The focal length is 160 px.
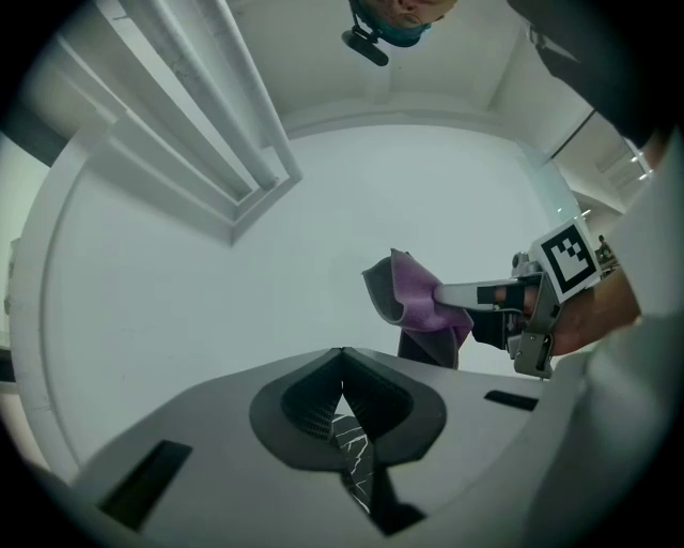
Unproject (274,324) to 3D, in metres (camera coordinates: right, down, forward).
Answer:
(-0.368, 0.280, 0.805)

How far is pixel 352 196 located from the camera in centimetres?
87.0

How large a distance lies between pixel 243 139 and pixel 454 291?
104.3 centimetres

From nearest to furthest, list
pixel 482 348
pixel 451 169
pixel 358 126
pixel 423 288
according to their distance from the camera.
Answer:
pixel 423 288, pixel 482 348, pixel 451 169, pixel 358 126

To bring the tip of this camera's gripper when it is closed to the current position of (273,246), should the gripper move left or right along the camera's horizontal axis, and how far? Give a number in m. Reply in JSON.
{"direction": "left", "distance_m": 0.411}

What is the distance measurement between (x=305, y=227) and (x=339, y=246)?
9.18 inches

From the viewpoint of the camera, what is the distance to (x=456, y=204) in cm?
77.1

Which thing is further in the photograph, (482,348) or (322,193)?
(322,193)

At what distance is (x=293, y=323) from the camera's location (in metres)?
0.796

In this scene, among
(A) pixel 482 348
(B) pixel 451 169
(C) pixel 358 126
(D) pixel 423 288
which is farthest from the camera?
(C) pixel 358 126

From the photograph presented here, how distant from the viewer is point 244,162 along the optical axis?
73.6cm

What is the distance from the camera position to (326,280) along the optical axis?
2.655 ft

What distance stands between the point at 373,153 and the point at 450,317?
1.129 metres

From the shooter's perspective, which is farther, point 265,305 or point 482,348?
point 265,305

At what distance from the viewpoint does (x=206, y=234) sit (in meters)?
0.737

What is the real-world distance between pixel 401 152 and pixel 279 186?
84.2cm

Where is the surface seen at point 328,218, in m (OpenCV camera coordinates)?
(-0.078, -0.299, 0.866)

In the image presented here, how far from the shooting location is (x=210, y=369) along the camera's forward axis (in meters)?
0.630

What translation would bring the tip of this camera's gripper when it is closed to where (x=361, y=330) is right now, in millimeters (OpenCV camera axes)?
(85, 226, 645)

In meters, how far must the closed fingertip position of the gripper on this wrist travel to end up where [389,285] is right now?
0.109

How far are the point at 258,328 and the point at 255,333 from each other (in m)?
0.035

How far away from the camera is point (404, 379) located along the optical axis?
6.3 centimetres

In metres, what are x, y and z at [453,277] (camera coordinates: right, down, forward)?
(0.555, 0.025, 0.714)

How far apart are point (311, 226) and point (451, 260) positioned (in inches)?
30.15

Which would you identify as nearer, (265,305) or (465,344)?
(465,344)

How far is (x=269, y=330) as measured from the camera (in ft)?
2.631

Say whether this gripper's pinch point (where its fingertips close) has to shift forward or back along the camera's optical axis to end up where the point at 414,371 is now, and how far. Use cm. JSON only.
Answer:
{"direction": "back", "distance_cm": 4.1}
